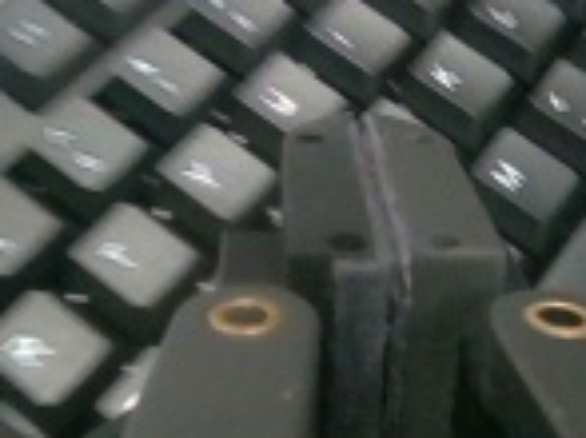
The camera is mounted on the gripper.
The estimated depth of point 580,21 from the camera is 16.3 cm.
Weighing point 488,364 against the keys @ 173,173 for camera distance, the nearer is point 488,364.
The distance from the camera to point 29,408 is 11.6 cm.
